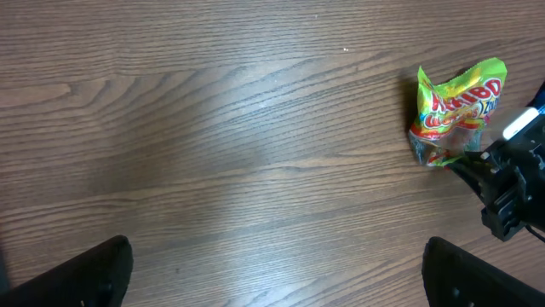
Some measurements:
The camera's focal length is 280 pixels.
> Does the end effector need a leftward or rightward shift to align with the colourful snack bag seen at x=456, y=102?
right
> Along the approach vector, what's the offset from the TCP to the colourful snack bag seen at x=456, y=102, in millimeters?
281
